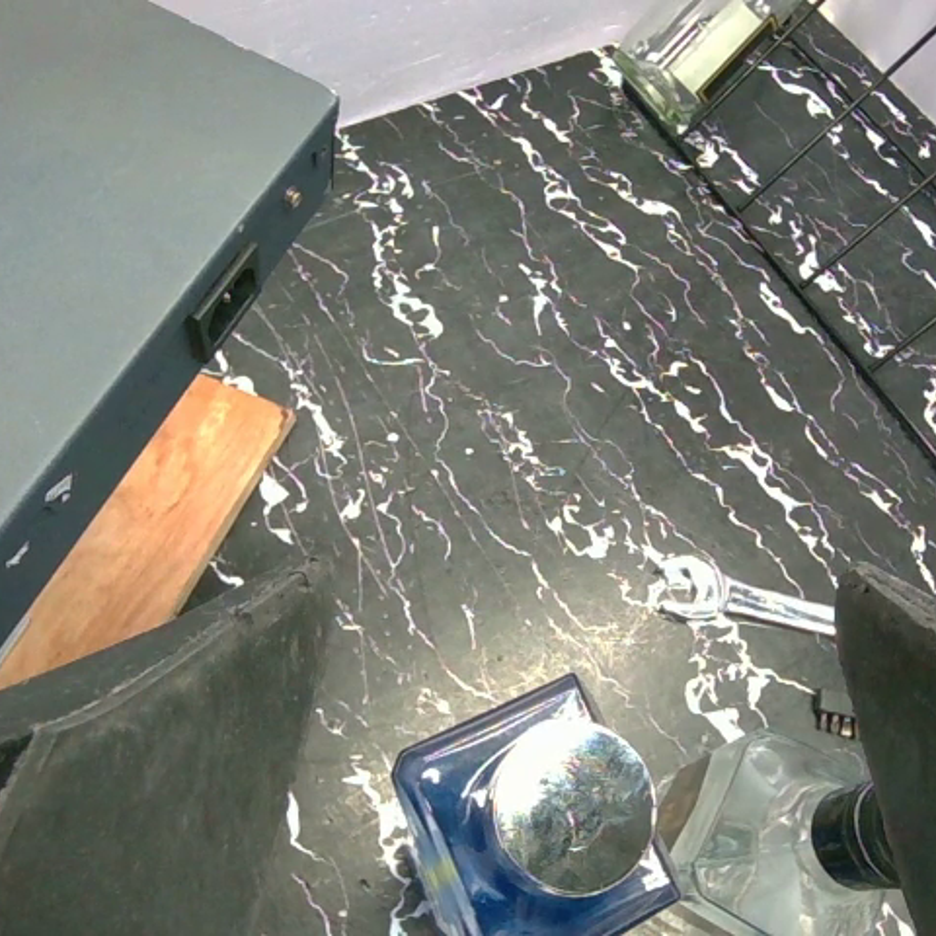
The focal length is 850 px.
Which is closer to the gripper's fingertips, the wooden board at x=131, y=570 or the blue bottle?
1) the wooden board 2) the blue bottle
Answer: 2)
